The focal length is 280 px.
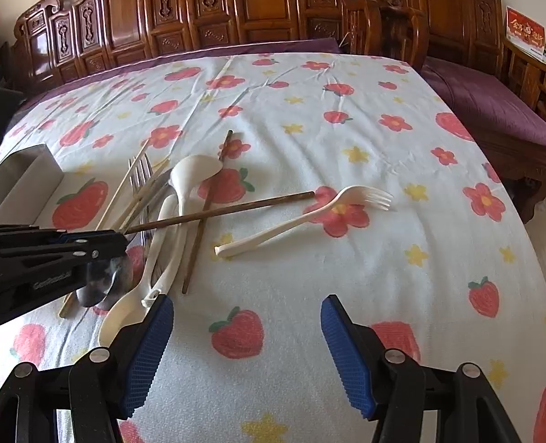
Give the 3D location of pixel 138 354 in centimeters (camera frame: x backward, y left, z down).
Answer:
(-7.4, 4.2, 4.2)

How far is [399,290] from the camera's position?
0.178 m

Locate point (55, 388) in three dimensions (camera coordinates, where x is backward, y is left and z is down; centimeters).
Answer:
(-5.3, 6.3, 5.0)

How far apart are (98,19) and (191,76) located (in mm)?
1160

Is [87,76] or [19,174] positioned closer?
[19,174]

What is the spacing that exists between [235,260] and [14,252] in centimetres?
14.8

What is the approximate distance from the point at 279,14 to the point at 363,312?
1.208 metres

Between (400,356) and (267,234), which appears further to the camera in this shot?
(267,234)

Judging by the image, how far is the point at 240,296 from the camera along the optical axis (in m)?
0.183

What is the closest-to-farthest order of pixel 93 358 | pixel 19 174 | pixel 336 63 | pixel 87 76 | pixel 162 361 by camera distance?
pixel 93 358, pixel 162 361, pixel 19 174, pixel 336 63, pixel 87 76

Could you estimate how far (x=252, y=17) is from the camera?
0.958m

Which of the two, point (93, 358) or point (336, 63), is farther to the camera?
point (336, 63)

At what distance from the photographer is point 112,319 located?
0.511 feet

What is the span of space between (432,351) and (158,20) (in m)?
1.456

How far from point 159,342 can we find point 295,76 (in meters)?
0.458

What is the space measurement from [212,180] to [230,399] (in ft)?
0.634

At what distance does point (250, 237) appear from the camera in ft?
0.674

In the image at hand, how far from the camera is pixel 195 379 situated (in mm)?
146

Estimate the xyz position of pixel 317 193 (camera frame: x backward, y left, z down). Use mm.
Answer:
(-243, -39, -25)

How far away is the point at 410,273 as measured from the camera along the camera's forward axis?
7.34 inches

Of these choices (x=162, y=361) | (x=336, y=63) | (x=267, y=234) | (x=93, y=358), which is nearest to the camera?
(x=93, y=358)

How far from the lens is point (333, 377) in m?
0.144

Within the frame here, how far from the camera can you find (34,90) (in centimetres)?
117.5
